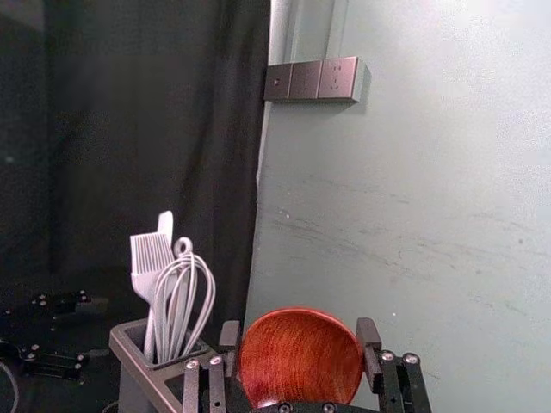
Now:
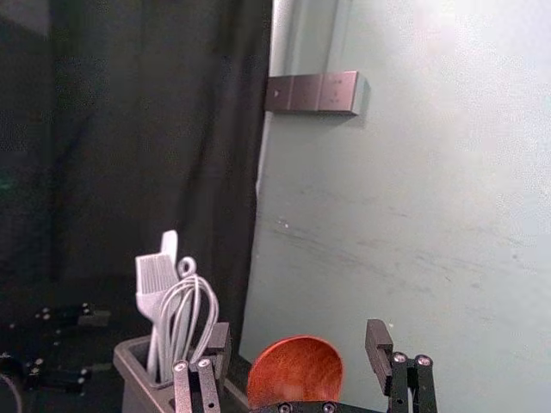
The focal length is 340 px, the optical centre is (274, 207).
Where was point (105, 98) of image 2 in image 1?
[102, 88]
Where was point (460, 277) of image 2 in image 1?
[464, 264]
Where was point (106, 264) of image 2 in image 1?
[106, 257]
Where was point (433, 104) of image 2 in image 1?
[435, 88]
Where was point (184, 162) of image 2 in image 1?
[183, 153]
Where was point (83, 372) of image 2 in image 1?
[79, 358]
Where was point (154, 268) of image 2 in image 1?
[149, 248]
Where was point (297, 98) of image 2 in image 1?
[296, 86]
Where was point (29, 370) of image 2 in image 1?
[25, 355]
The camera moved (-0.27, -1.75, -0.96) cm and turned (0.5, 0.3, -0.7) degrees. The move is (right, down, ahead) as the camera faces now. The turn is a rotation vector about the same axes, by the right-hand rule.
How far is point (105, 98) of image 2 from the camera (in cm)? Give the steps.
Same point in image 1: (102, 88)
Lens distortion: small
Corrected for the turn = (102, 88) rotated by (-0.5, -0.3, 0.7) degrees = (102, 89)
Disparity in y = 89 - 98 = -9 px, too small to triangulate
Depth ~ 72.3 cm
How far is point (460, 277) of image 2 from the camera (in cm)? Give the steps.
Same point in image 1: (464, 264)
Lens distortion: small
Corrected for the turn = (464, 264) rotated by (-0.5, -0.3, 0.7) degrees = (461, 269)
Disparity in y = 269 - 277 = -8 px, too small to triangulate
Depth ~ 63.2 cm
